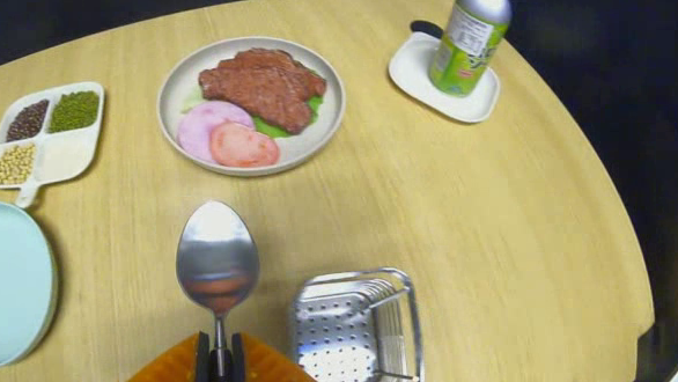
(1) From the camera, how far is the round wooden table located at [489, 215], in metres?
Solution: 0.369 metres.
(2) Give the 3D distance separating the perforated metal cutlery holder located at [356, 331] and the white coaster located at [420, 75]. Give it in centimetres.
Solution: 34.9 centimetres.
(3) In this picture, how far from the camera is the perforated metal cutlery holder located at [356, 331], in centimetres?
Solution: 29.5 centimetres.
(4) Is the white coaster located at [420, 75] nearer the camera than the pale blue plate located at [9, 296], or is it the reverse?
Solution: The pale blue plate.
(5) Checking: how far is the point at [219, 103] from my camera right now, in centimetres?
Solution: 37.7 centimetres.
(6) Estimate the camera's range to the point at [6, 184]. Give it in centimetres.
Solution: 30.6 centimetres.
